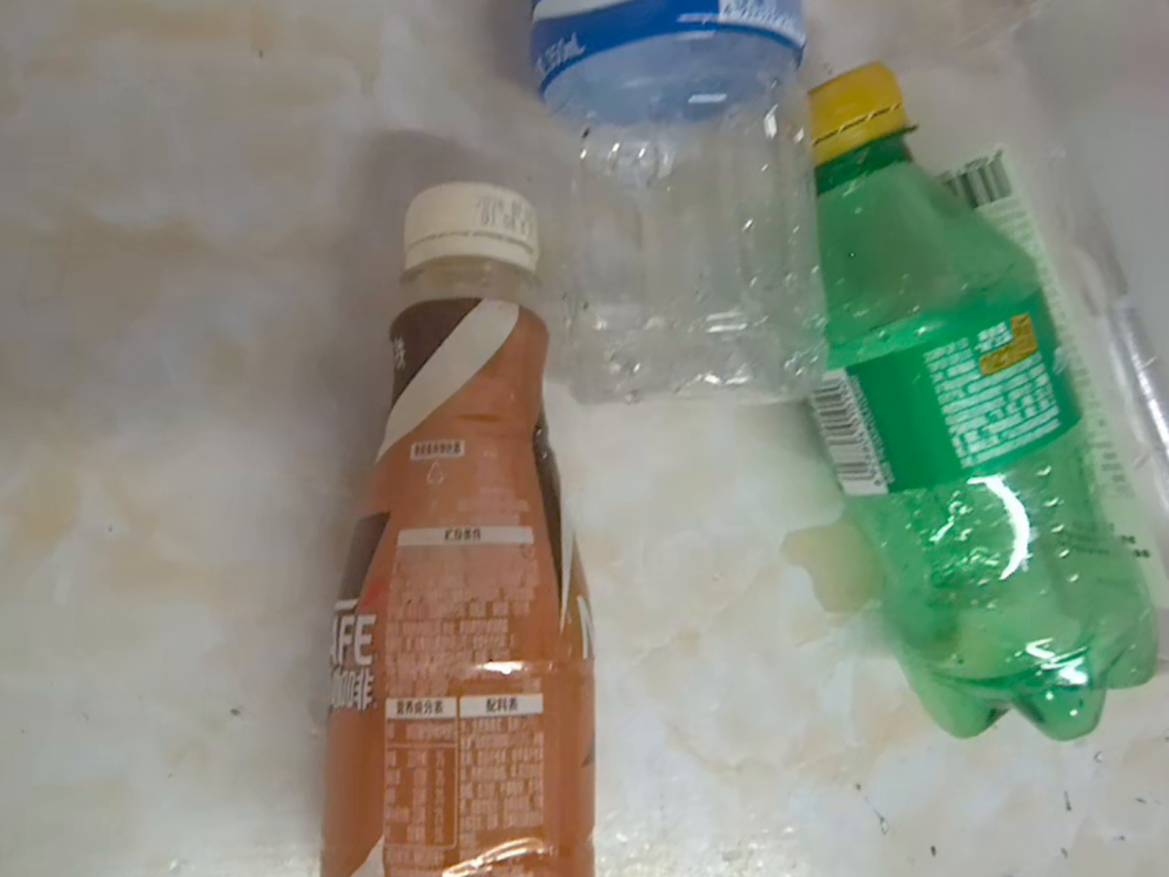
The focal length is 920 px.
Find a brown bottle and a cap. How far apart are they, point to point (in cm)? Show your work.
Brown bottle: pixel (463, 676), depth: about 18.0 cm
Cap: pixel (463, 216), depth: about 21.0 cm
Offset across the image: about 9.0 cm
Depth offset = 21.0 - 18.0 = 3.0 cm
Distance = sqrt(offset across the image^2 + depth offset^2) = sqrt(9.0^2 + 3.0^2) = 9.5 cm
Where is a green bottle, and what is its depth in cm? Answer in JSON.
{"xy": [949, 423], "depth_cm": 21.6}
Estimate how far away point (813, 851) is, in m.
0.263
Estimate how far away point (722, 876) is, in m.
0.256
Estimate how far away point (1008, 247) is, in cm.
23.0
